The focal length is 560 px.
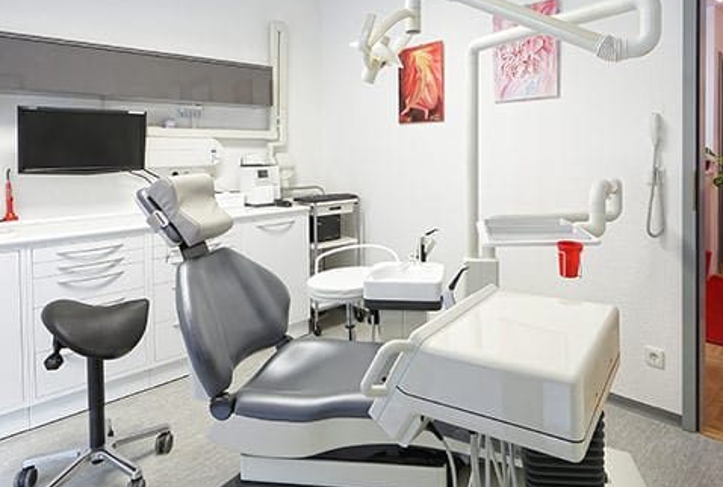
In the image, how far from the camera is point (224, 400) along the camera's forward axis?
6.10ft

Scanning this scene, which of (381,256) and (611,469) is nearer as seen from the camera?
(611,469)

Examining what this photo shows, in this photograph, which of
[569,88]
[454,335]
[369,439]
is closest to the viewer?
[454,335]

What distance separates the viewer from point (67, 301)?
2.47m

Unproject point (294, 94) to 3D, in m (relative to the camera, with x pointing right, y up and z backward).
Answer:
(-0.51, 1.17, -4.50)

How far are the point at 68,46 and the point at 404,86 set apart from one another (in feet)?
6.51

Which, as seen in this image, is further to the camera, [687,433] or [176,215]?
[687,433]

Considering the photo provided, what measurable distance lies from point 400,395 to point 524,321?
275 mm

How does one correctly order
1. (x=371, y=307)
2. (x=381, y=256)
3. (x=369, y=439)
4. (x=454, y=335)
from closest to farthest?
(x=454, y=335)
(x=369, y=439)
(x=371, y=307)
(x=381, y=256)

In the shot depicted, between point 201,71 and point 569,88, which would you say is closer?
point 569,88

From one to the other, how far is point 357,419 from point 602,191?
39.2 inches

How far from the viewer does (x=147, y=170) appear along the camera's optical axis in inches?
148

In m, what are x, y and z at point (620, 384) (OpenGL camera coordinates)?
(1.34, -0.73, -2.78)

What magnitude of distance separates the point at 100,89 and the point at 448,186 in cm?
215

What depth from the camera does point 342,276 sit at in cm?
300

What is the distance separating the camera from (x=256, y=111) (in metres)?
4.34

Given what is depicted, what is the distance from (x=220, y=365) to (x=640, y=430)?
6.35 ft

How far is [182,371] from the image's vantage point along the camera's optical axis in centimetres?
357

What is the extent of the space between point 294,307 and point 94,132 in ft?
5.33

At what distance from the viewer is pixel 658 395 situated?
102 inches

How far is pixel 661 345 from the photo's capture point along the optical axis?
8.41 feet

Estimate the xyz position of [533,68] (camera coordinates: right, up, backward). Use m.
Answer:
(0.94, 0.96, -2.99)

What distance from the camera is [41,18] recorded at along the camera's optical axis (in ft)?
10.9
